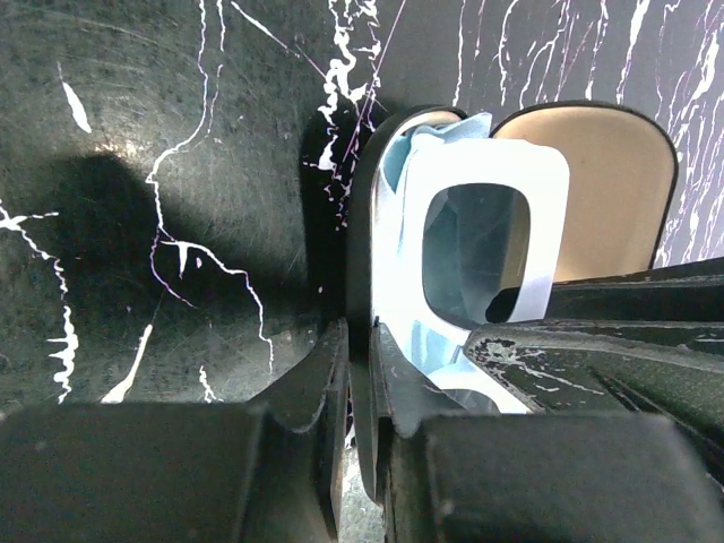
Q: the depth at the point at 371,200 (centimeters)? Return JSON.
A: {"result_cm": 12.2}
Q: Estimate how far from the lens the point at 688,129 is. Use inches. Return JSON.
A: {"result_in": 12.6}
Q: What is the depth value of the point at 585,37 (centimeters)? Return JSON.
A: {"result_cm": 20.6}
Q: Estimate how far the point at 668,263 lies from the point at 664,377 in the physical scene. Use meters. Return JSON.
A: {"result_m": 0.348}
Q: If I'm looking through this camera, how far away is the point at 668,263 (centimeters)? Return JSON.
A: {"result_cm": 38.4}
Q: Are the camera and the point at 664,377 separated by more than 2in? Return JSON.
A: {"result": true}
